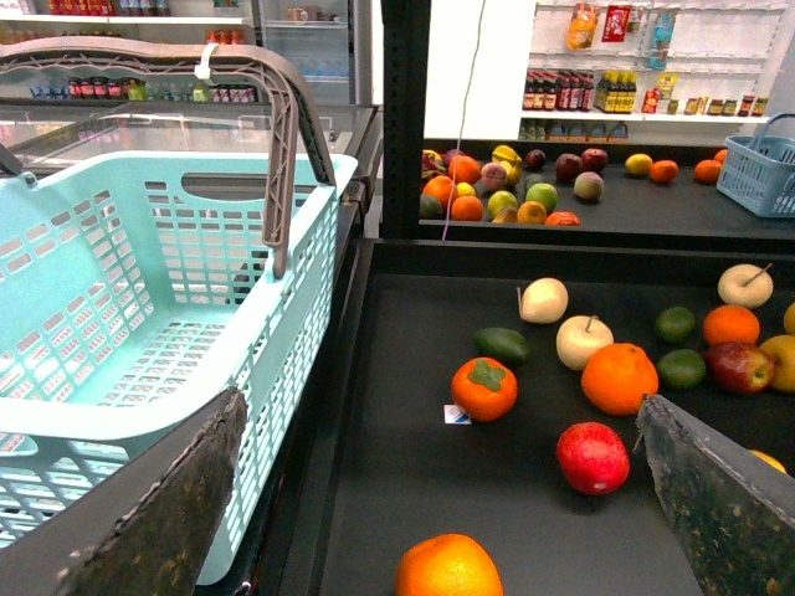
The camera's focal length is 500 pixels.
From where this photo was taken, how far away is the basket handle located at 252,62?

11.4 inches

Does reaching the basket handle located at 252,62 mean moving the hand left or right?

left

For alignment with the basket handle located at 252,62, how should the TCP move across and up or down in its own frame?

3.7 inches left, then 1.9 inches up

